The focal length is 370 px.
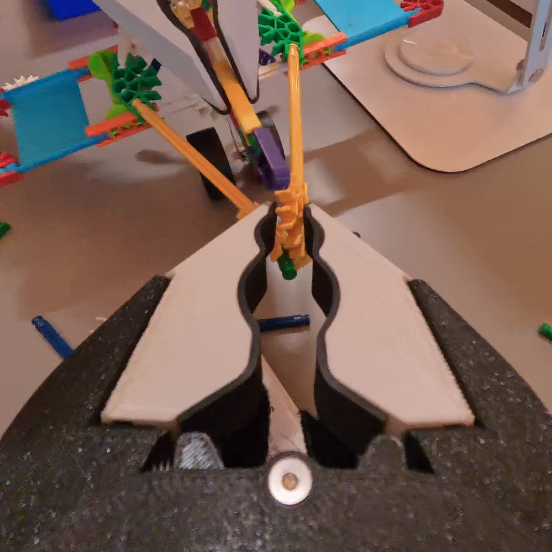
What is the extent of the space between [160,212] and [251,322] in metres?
0.19

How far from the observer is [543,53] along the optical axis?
0.756 ft

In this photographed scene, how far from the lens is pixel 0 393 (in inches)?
8.04

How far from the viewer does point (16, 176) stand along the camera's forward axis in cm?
18.7

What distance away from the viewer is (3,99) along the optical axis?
7.97 inches

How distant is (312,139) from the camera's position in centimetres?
26.9

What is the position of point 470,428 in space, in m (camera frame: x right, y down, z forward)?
(0.033, 0.025, 0.063)

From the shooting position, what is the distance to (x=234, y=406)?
72 millimetres

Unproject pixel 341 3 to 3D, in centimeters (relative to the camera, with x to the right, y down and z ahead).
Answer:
(3.8, -15.7, 19.5)

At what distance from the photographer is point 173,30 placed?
117 mm

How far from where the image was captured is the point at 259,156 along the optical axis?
122mm

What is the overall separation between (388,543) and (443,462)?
1.7cm

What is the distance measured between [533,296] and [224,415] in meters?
0.20

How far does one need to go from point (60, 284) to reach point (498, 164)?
298 millimetres

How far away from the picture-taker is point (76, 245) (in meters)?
0.24

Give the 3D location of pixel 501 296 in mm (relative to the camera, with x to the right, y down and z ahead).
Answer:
(127, 10, 201)

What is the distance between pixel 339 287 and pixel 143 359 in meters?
0.05
